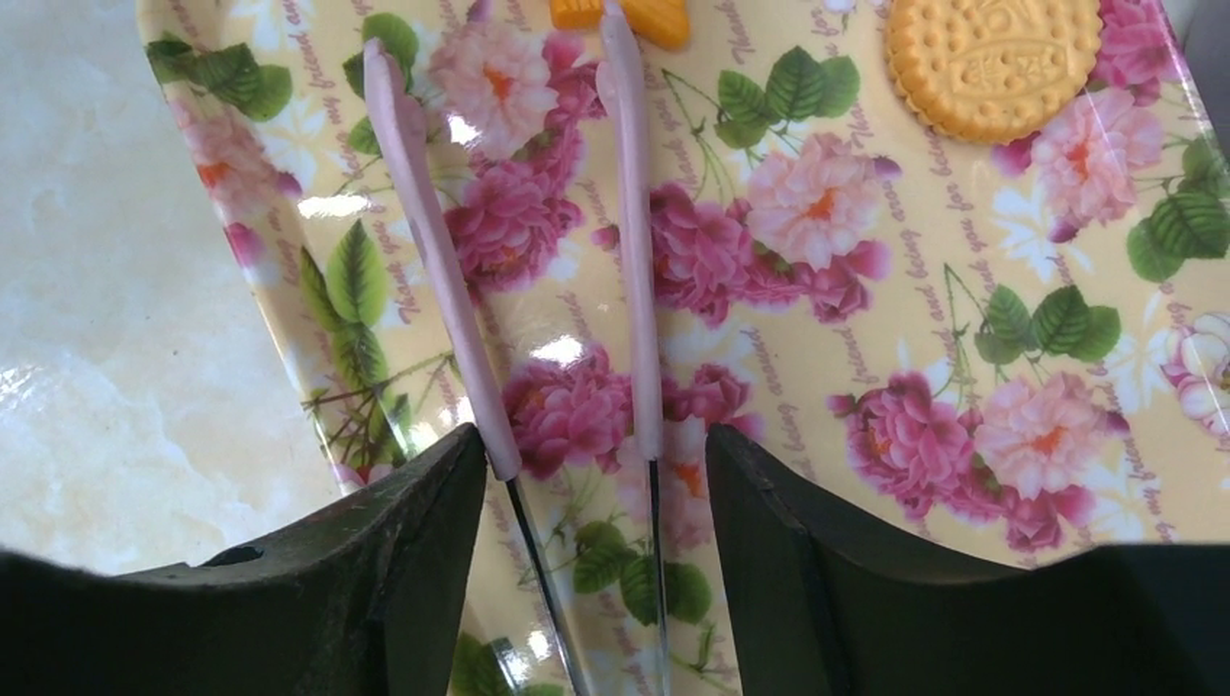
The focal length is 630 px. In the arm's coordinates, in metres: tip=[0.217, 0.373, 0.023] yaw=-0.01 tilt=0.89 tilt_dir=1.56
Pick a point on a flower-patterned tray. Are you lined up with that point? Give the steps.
Flower-patterned tray: pixel (946, 319)
Going straight down, the gripper lands at: (599, 436)
Gap right in the image: about 0.085 m
Gap up in the image: about 0.030 m
Image right, in the arm's axes = (cos(yaw), sin(yaw)) = (cos(-0.01), sin(-0.01)) = (1.000, -0.010)
Image up, in the arm's axes = (-sin(yaw), cos(yaw)) = (0.010, 1.000)
Move = gap right * image right + gap up * image up = 0.085 * (1.000, -0.010) + 0.030 * (0.010, 1.000) = (0.085, 0.029) m
Target = tip + move = (0.217, 0.373) + (0.085, 0.029) = (0.302, 0.402) m
Length of the move = sqrt(0.085^2 + 0.029^2) = 0.090 m
Lined up (within 0.02 m)? 0.090 >= 0.02, so no
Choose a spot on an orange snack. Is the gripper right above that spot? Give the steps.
Orange snack: pixel (992, 58)
Going straight down, the gripper lands at: (599, 436)
Gap right in the image: about 0.088 m
Gap up in the image: about 0.088 m
Image right, in the arm's axes = (cos(yaw), sin(yaw)) = (cos(-0.01), sin(-0.01)) = (1.000, -0.010)
Image up, in the arm's axes = (-sin(yaw), cos(yaw)) = (0.010, 1.000)
Move = gap right * image right + gap up * image up = 0.088 * (1.000, -0.010) + 0.088 * (0.010, 1.000) = (0.089, 0.087) m
Target = tip + move = (0.217, 0.373) + (0.089, 0.087) = (0.306, 0.460) m
Length of the move = sqrt(0.089^2 + 0.087^2) = 0.124 m
Lined up (within 0.02 m)? 0.124 >= 0.02, so no
